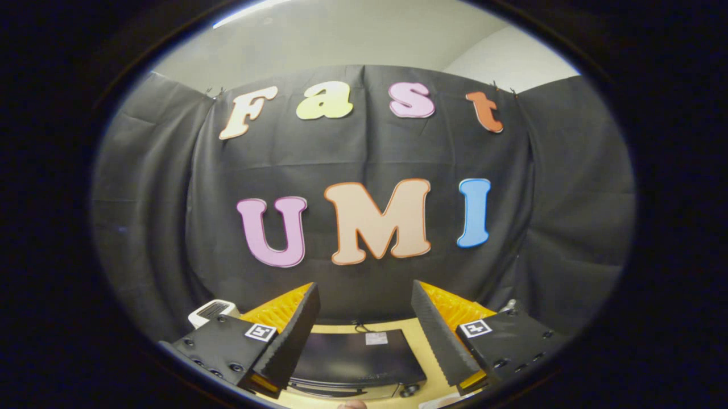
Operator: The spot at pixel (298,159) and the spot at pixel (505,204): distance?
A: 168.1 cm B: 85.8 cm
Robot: B
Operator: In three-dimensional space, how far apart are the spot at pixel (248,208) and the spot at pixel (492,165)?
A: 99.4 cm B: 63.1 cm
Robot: A
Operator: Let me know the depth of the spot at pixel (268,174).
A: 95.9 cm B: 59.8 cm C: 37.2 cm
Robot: B
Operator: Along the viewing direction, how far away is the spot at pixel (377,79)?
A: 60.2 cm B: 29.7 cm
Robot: A
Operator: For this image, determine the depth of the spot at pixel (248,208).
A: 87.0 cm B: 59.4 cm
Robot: B
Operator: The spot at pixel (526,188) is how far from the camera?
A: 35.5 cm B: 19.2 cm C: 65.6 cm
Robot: C
